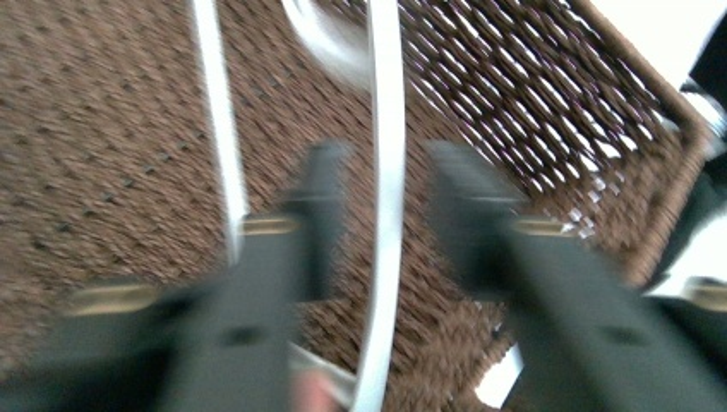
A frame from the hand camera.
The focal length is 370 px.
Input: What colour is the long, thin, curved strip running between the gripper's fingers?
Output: The strip is white.
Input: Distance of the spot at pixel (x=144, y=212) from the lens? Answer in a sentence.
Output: I'd estimate 195 millimetres.
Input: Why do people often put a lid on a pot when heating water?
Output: A lid traps heat and steam, so the water boils sooner.
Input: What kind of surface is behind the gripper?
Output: A brown woven, wicker-like surface
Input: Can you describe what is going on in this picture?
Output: Dark, blurry gripper fingers reach in from the lower part of the view, on either side of a long pale strip that curves slightly. Behind them is a brown woven material with light showing through an open part of the weave. Another pale strip runs down the left side, and the image is somewhat blurred.
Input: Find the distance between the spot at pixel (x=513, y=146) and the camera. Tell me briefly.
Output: 261 millimetres.
